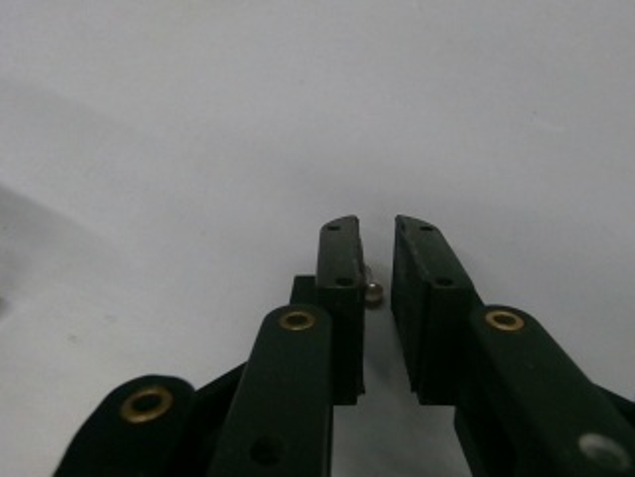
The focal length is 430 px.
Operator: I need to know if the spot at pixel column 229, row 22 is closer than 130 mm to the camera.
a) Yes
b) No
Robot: b
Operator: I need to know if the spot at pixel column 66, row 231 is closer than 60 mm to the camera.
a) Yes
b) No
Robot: b
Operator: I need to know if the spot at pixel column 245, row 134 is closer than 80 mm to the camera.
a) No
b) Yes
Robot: a
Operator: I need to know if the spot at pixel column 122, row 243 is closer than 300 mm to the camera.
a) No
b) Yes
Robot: b
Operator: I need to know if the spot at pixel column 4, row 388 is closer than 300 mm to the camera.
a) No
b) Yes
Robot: b
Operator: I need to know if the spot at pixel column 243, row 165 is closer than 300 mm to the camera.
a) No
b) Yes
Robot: b
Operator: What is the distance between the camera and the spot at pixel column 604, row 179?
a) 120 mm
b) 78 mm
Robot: a
